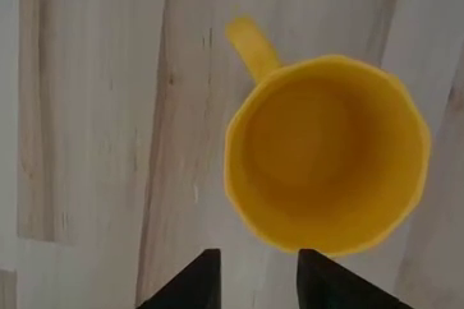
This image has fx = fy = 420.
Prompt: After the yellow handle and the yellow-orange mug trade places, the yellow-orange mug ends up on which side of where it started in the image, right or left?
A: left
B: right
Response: A: left

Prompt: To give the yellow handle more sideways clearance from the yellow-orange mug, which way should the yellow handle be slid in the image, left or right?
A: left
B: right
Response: A: left

